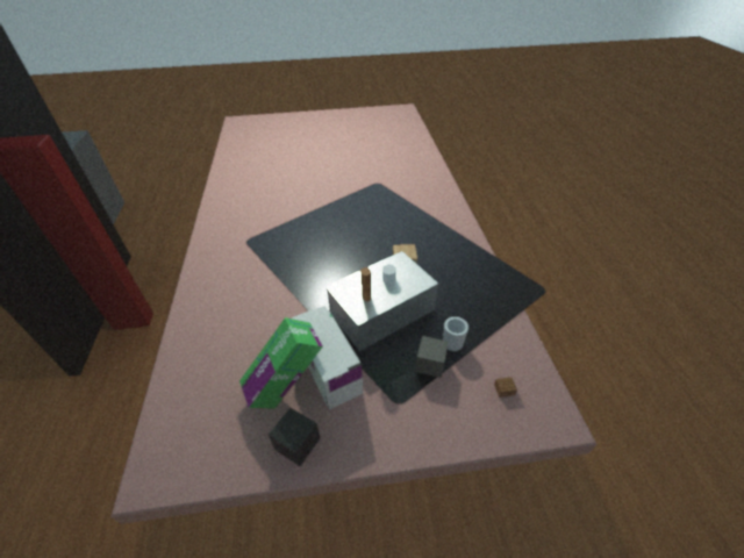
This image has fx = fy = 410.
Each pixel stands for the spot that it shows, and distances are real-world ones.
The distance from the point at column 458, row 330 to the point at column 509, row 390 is 10.6 centimetres.
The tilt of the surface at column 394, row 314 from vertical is 1°.
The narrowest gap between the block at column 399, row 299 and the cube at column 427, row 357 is 4.9 centimetres.
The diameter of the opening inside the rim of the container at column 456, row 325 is 2.6 centimetres.
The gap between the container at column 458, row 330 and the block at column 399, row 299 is 4.7 centimetres.
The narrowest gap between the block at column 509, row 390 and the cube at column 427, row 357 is 6.8 centimetres.
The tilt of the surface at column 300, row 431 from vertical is 89°.
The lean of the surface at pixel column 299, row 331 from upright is 49°.
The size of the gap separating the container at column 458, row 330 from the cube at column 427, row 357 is 1.2 centimetres.
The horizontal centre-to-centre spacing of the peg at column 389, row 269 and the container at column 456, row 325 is 11.6 centimetres.
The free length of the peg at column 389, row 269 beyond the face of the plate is 2.0 centimetres.
